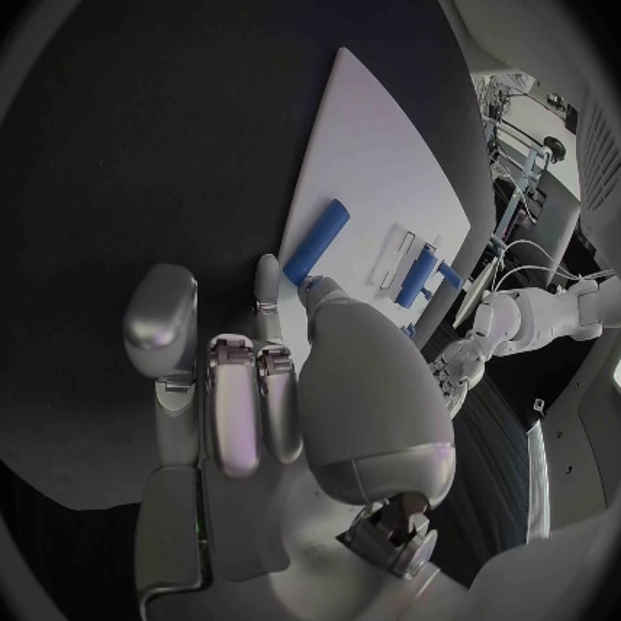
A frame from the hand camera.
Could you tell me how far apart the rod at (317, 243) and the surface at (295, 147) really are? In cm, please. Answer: It comes to 5 cm.
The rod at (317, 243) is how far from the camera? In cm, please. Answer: Somewhere near 12 cm.
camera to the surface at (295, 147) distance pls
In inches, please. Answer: 4 in, roughly.
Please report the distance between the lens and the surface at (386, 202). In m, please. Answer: About 0.15 m.
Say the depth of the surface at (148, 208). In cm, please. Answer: The camera is 7 cm from the surface at (148, 208).
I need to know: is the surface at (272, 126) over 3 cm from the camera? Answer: Yep.
